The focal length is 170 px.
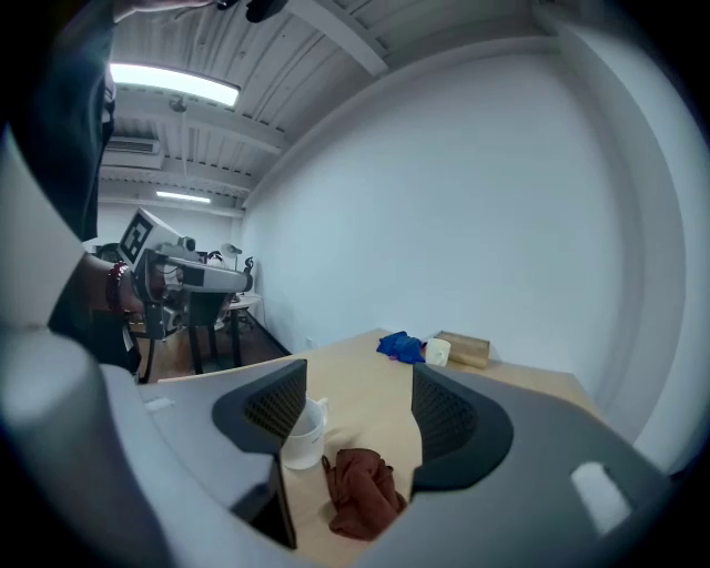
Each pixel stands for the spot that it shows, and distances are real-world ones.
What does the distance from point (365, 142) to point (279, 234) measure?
1.51 metres

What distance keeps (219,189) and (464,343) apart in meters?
5.34

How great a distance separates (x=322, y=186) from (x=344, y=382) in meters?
1.50

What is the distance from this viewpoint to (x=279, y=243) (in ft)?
6.57

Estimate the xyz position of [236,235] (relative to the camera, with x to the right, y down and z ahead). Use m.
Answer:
(-3.078, -1.162, 3.711)

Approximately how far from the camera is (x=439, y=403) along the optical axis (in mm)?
60

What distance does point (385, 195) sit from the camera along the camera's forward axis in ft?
3.03

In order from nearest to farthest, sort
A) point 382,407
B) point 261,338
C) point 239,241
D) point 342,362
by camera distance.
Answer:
point 382,407 → point 342,362 → point 261,338 → point 239,241

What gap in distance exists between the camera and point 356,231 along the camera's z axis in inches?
42.69

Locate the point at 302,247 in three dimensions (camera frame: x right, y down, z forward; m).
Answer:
(-0.531, -0.324, 1.592)

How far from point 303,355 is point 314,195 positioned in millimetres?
1416

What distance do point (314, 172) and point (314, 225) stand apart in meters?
0.59

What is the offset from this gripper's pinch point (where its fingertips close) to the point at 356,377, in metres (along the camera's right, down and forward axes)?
(0.009, 0.243, 0.360)

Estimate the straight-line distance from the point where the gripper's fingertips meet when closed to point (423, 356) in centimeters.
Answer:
57.3

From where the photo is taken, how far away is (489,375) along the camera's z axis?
43.8 centimetres

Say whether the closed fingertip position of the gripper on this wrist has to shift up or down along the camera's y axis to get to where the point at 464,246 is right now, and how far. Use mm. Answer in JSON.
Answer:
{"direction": "up", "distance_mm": 199}

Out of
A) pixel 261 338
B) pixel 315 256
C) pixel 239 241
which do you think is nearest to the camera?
pixel 315 256

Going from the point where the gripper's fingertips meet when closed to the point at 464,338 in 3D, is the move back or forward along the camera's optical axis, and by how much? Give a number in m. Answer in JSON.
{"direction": "forward", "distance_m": 0.496}

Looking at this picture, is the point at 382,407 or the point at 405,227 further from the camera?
the point at 405,227

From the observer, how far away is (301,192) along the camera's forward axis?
1645 millimetres

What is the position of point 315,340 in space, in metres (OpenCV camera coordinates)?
(-0.364, 0.535, 1.435)

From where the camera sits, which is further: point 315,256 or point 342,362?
point 315,256

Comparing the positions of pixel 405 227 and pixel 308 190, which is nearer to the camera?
pixel 405 227

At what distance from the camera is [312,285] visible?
146.5 cm

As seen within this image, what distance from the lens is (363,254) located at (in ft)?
3.43

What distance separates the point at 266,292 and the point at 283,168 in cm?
183.5

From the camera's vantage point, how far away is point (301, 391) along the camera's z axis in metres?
0.09
